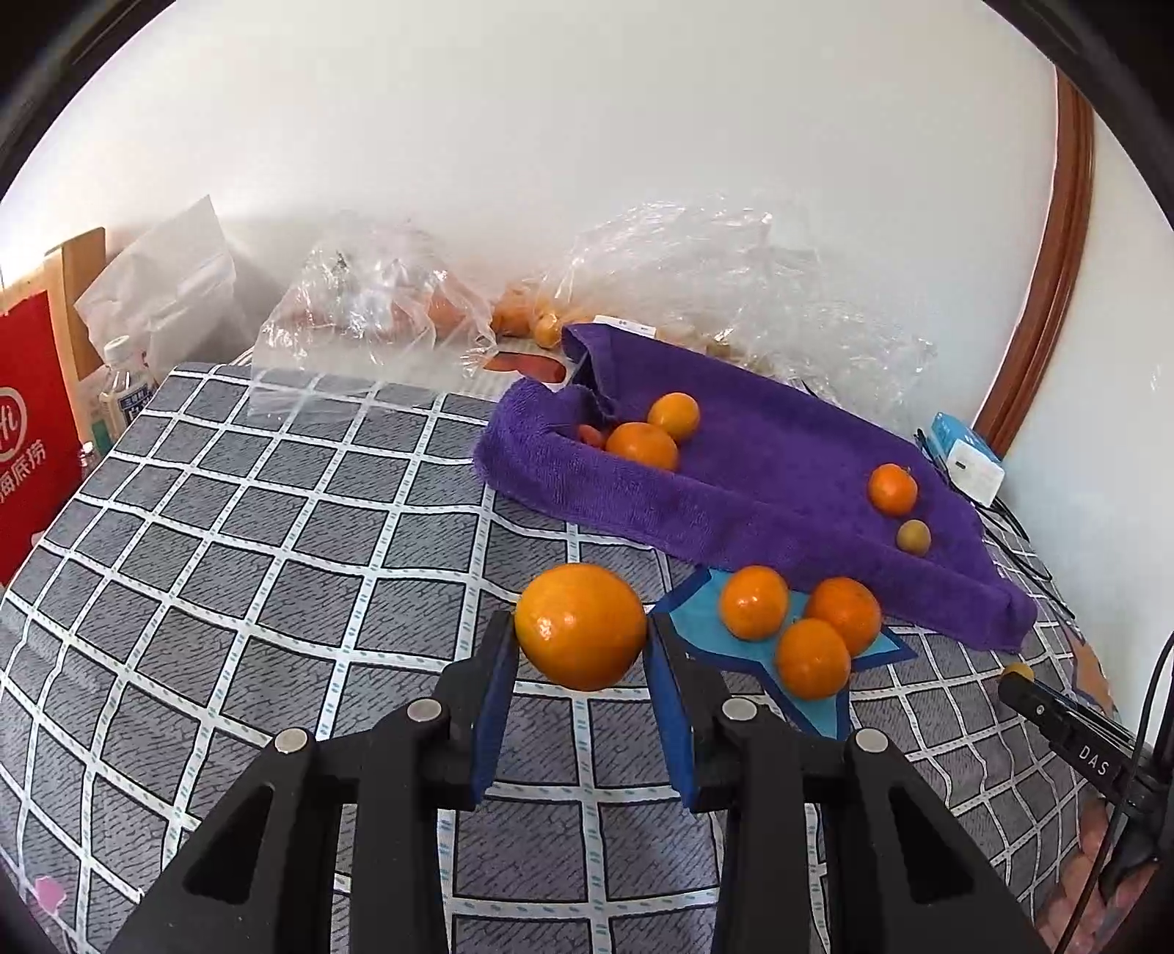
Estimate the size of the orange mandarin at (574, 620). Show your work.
Real size ≈ 3.3 cm
Edge pixels: (530, 582), (630, 667)
Size in pixels = √((630 - 530)² + (667 - 582)²) = 131 px
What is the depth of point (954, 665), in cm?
19.0
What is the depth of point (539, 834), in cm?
10.6
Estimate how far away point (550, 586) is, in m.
0.109
